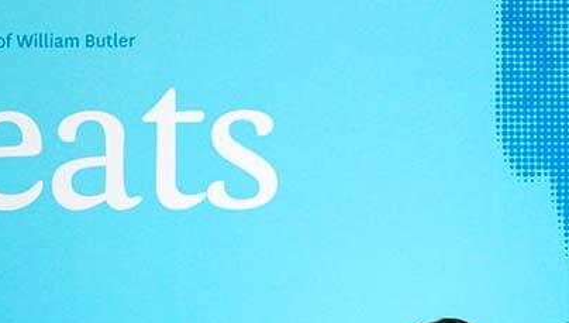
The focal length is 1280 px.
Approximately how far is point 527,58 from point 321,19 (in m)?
0.66

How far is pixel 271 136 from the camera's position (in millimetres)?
4038

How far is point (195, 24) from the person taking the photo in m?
4.07

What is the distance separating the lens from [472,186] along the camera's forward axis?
156 inches

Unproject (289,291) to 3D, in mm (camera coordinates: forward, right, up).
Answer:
(3998, 16, -405)

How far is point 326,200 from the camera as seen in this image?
13.2ft

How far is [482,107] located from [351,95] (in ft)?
1.35

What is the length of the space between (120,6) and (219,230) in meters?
0.77

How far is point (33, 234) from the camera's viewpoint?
4.07 metres

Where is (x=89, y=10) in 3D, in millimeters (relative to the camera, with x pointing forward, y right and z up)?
(4092, -612, 473)

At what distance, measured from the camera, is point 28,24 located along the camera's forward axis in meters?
4.10

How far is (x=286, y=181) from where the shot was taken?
4023 mm

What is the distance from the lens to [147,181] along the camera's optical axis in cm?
405

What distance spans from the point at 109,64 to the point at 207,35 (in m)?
0.32

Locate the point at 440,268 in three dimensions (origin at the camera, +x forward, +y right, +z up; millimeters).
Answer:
(3962, 484, -333)

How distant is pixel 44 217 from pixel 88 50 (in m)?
0.54

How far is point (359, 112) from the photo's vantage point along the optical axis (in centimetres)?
402

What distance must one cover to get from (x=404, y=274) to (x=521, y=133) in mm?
574
